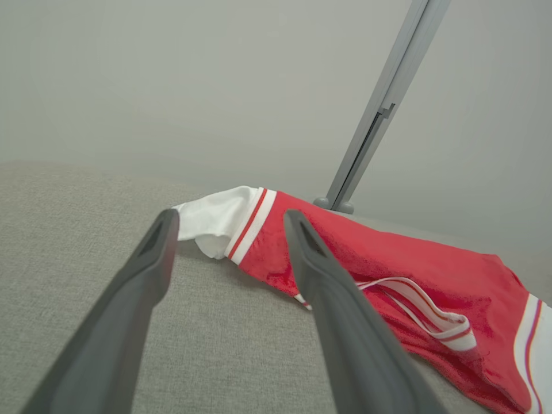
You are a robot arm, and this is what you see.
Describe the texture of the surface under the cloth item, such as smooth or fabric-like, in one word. Fabric-like
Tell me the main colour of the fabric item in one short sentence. The fabric item is mainly red.
depth from camera for the garment @ <391, 270>
(in centimetres) Return JSON. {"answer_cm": 26.0}
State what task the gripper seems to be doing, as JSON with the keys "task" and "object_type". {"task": "handling or folding", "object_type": "garment"}
